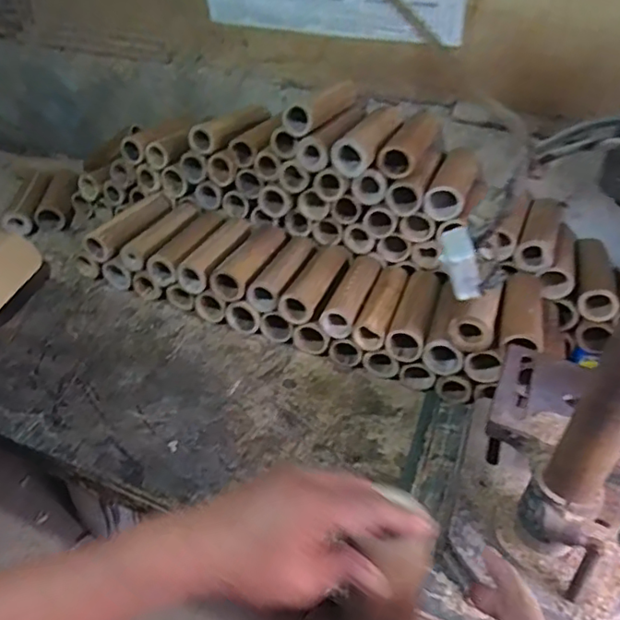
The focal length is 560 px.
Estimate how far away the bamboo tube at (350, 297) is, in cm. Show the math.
Opposite edges: (368, 256), (329, 337)
Actual span ≈ 14.1 cm
Span in the image = √((368 − 329)² + (337 − 256)²) = 90 px
Distance from the camera = focal length × actual span ÷ span in the image = 560 × 14.1 ÷ 90 = 87.7 cm
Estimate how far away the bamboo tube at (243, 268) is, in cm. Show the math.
Opposite edges: (273, 226), (218, 297)
Actual span ≈ 15.0 cm
Span in the image = √((273 − 218)² + (297 − 226)²) = 90 px
Distance from the camera = focal length × actual span ÷ span in the image = 560 × 15.0 ÷ 90 = 93.3 cm
